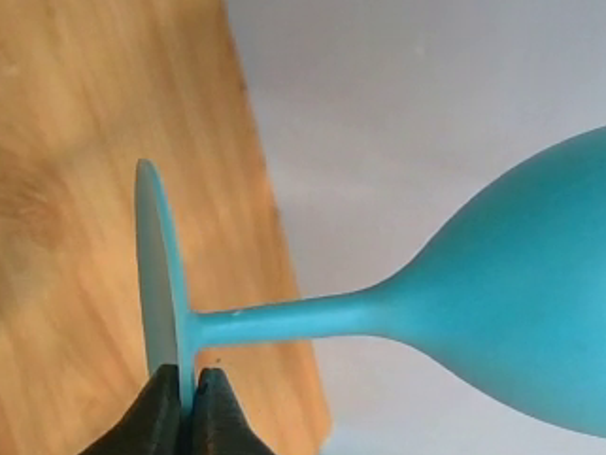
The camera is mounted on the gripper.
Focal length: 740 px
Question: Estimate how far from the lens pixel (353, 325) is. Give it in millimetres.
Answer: Depth: 162 millimetres.

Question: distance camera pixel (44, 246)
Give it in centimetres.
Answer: Looks like 24.2 centimetres.

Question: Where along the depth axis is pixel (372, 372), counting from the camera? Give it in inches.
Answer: Close to 16.4 inches.

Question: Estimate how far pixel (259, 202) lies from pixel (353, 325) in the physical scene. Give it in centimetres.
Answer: Best guess: 20.9 centimetres.

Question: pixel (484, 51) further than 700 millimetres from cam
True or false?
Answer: false

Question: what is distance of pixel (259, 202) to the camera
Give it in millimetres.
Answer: Around 365 millimetres.

